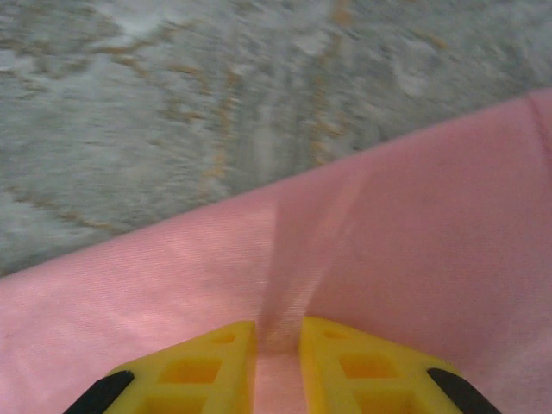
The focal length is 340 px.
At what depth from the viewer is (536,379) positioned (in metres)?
0.079

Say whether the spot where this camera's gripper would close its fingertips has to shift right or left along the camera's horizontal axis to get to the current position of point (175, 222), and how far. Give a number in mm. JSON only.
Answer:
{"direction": "left", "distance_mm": 31}

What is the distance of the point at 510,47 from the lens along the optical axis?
73mm

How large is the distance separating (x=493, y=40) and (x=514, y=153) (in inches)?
1.01

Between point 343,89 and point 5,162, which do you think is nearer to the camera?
point 343,89

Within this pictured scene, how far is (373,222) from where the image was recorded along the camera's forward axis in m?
0.083

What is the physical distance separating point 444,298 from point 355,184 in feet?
0.115

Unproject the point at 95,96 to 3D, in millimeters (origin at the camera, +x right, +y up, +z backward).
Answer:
(-57, 35, -104)

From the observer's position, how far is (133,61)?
0.099 m

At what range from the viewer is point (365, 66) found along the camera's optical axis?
0.082 metres

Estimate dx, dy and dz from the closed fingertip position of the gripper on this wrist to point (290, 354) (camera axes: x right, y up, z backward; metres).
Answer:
(0.003, -0.006, -0.001)

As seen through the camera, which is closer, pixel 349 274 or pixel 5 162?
pixel 349 274

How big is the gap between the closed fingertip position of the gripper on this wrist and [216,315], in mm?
20

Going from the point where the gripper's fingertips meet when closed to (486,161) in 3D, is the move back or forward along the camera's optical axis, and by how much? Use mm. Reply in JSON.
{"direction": "back", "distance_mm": 18}

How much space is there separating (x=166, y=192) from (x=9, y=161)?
0.064 metres

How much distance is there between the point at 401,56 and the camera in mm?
79

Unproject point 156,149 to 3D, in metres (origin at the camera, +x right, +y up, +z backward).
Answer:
(-0.036, 0.017, -0.100)

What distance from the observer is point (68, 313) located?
11.4cm

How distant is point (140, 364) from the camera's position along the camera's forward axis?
0.222 feet

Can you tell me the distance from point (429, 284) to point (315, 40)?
0.218ft

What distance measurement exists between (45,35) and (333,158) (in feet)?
0.327

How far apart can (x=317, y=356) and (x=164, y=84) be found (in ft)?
0.272

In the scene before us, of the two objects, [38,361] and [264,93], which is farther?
[38,361]

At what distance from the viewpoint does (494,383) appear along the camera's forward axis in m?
0.082

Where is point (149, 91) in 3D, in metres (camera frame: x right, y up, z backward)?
(-0.037, 0.034, -0.098)
